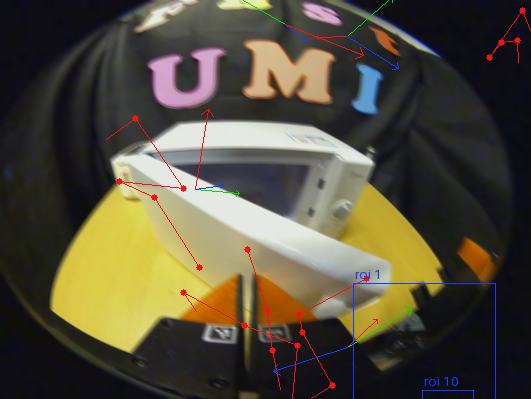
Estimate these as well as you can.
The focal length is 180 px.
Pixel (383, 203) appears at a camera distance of 570 mm.
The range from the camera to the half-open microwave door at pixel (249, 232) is 121 mm.
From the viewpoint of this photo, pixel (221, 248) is 155 mm away.
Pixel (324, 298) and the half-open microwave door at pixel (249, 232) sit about 84 mm from each other.
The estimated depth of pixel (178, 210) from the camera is 166 mm.
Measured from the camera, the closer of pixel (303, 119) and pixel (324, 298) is pixel (324, 298).
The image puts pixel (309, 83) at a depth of 494 mm.
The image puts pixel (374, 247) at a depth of 389 mm.
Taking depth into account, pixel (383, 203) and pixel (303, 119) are 461 mm apart.
